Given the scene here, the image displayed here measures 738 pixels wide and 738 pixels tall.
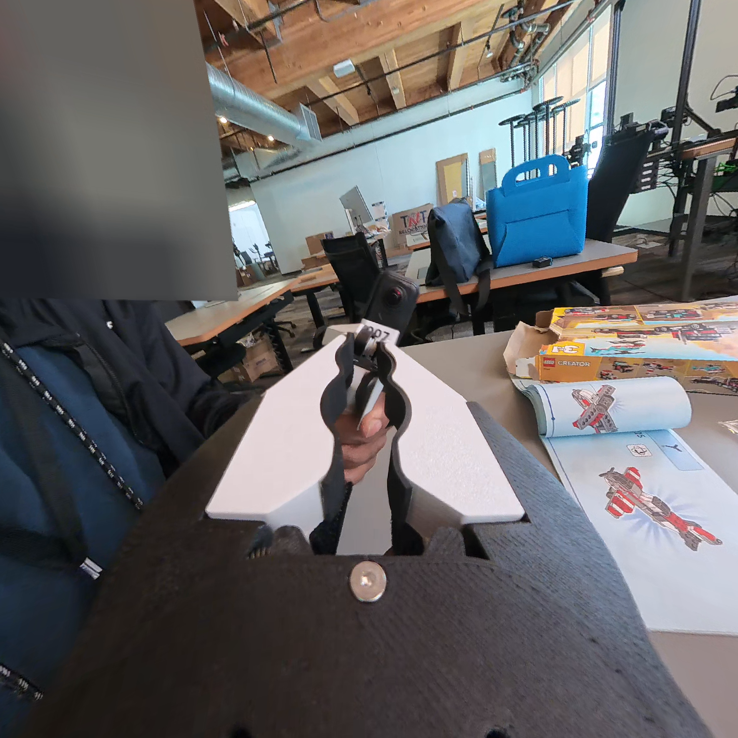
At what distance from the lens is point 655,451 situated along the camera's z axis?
1.038 feet

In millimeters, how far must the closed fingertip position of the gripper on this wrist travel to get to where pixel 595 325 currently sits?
489

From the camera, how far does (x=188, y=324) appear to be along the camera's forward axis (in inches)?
68.89

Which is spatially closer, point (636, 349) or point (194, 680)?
point (194, 680)

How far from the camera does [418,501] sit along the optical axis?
0.228 feet

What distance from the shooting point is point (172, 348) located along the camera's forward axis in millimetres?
397

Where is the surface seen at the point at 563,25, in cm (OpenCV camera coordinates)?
(308.2, -544.7, 491.1)

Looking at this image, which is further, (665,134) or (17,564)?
(665,134)

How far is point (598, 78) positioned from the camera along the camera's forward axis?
4.554 m

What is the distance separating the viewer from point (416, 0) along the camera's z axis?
3377 mm

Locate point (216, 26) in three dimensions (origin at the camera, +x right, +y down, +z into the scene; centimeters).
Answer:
(-170.1, -381.1, 344.7)

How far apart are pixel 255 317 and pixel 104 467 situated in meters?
1.728

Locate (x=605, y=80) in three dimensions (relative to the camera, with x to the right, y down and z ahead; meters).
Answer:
(3.379, -4.108, 4.415)

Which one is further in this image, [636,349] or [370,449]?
[636,349]

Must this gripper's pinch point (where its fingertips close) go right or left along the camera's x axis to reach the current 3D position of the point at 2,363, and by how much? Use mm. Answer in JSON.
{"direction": "left", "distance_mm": 245}

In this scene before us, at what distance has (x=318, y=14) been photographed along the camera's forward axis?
11.510 ft

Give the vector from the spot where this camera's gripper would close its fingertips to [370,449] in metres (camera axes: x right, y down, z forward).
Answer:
(0.003, 0.080, 0.100)

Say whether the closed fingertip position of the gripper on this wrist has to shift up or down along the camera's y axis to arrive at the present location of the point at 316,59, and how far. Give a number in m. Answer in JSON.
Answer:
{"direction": "up", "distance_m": 3.712}

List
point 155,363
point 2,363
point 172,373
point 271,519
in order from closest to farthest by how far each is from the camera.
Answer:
point 271,519 → point 2,363 → point 155,363 → point 172,373

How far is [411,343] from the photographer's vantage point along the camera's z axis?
5.316ft

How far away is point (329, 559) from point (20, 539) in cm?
25.2

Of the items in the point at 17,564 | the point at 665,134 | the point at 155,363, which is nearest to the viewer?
the point at 17,564

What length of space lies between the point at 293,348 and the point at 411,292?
315.6 centimetres

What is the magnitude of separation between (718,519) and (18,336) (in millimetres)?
553

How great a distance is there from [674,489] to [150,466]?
0.489 meters

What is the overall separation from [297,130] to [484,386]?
5.726 m

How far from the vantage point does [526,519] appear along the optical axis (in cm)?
6.4
